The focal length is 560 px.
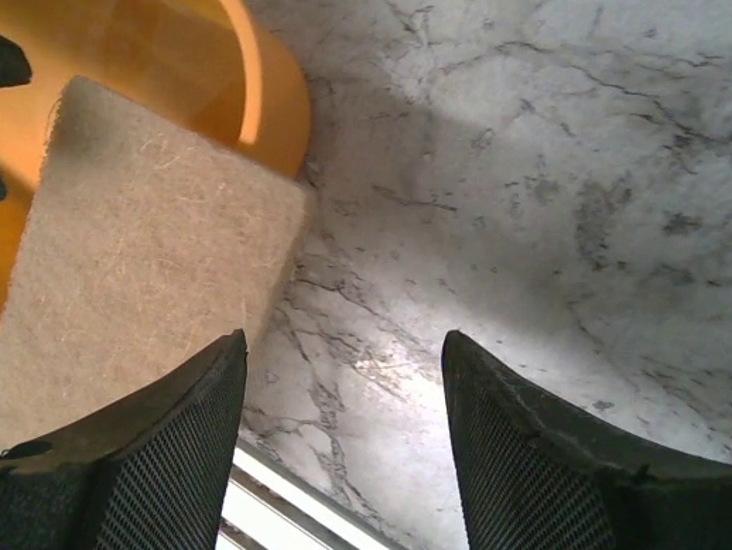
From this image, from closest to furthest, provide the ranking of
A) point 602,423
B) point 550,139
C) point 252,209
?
1. point 602,423
2. point 252,209
3. point 550,139

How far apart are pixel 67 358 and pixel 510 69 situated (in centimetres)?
19.1

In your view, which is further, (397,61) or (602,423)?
(397,61)

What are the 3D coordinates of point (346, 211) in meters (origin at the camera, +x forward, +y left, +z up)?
(0.233, 0.008, 0.027)

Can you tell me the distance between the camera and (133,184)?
176 mm

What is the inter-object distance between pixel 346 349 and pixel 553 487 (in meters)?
0.18

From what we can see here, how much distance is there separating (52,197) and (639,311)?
0.689 ft

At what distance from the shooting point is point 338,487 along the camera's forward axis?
247mm

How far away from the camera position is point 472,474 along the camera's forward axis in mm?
110

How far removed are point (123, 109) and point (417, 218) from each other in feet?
0.37

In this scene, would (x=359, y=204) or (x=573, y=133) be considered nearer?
(x=573, y=133)

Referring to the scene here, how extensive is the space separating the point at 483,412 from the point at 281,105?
12.9cm

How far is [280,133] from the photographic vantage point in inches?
7.44

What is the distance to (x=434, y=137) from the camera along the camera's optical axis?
21.8 cm

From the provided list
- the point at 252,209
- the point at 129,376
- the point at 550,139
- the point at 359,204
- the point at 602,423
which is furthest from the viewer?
the point at 359,204

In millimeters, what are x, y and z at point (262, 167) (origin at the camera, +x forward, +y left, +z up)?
(160, 30, 31)

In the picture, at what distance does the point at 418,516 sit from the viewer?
23.6 centimetres

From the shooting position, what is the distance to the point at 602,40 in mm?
194

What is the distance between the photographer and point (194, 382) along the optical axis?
0.10m

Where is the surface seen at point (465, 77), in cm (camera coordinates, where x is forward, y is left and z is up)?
(21.1, -3.8, 7.5)

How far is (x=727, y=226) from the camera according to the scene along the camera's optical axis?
18.7cm

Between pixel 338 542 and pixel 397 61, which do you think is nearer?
pixel 397 61

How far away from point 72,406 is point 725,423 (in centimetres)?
22.9
